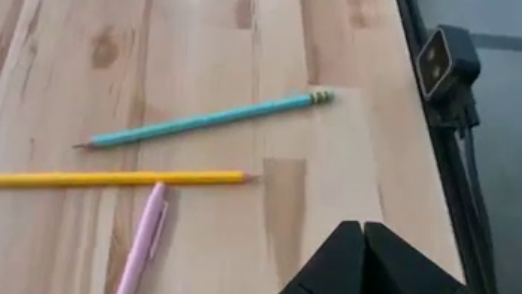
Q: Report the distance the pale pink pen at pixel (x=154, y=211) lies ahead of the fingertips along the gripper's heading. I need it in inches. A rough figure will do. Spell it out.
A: seven inches
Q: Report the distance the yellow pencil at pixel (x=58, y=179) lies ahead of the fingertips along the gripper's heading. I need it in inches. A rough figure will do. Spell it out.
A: seven inches
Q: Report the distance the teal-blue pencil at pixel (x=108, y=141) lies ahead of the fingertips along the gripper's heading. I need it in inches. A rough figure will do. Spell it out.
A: eight inches
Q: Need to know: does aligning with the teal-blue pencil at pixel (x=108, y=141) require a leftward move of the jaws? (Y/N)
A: Y
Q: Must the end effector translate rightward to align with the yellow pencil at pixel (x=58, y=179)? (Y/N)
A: N
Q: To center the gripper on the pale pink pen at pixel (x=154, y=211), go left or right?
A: left
